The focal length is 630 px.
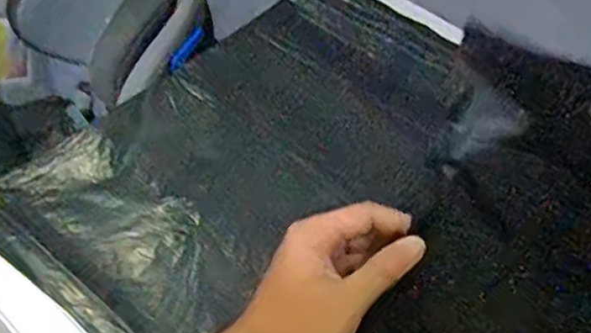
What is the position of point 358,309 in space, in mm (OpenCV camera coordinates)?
(38, 87, 372)

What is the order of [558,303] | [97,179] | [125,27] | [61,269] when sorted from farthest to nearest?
[125,27], [97,179], [61,269], [558,303]

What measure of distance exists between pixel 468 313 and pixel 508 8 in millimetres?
339

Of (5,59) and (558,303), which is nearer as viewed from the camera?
(558,303)

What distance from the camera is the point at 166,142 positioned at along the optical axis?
616mm

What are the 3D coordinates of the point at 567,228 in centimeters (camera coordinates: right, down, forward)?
(19.6, 4.5, 44.2)

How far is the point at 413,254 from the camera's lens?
0.37 meters

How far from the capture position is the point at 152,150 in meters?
0.61

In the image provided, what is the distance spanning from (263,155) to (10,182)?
0.23 metres

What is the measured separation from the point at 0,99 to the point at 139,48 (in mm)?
383

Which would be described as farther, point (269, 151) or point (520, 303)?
point (269, 151)

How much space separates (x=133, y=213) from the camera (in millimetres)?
572

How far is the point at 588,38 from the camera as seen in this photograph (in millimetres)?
643

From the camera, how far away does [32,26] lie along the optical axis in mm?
1256

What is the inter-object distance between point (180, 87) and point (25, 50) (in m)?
0.75

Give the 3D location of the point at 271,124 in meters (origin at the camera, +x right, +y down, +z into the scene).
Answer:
(-0.023, -0.041, 0.624)

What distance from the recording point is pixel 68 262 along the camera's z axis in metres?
0.54

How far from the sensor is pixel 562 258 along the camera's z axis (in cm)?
43.9

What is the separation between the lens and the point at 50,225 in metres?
0.56

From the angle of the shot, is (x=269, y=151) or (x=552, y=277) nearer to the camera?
(x=552, y=277)

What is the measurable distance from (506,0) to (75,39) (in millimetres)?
972

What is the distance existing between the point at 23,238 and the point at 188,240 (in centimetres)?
14.0

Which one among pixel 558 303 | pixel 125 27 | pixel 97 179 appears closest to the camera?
pixel 558 303
